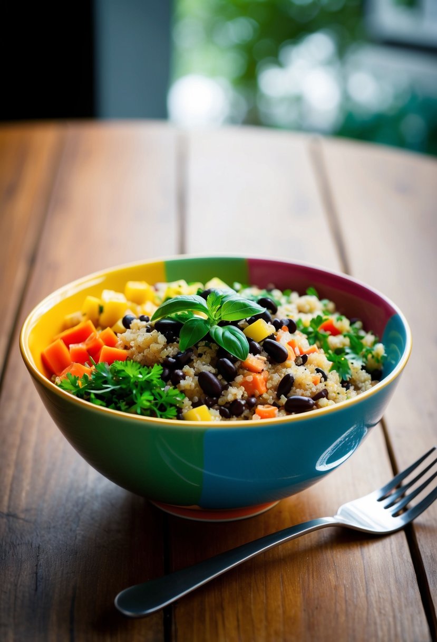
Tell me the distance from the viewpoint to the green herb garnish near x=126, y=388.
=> It's roughly 446 millimeters from the lens.
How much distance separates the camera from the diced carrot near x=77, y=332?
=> 507 millimeters from the camera.
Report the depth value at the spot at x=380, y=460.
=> Close to 516 millimeters.
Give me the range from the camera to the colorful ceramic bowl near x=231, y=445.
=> I'd estimate 418 millimeters.
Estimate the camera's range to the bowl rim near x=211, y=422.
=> Estimated at 415 millimeters.
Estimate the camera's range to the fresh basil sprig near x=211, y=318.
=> The camera is 465 millimeters from the fresh basil sprig near x=211, y=318.
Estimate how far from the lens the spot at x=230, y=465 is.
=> The depth is 425 millimeters.
